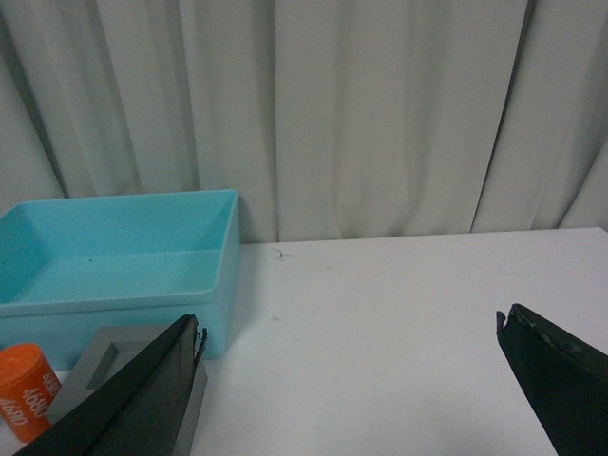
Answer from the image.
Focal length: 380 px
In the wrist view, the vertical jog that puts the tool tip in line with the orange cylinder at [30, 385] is 7.7 inches down.
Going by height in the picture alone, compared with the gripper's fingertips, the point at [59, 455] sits lower.
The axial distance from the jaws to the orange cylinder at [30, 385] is 5.1 inches.
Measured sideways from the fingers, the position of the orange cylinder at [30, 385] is 9.3 inches to the left.
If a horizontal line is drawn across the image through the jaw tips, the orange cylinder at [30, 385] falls below it.
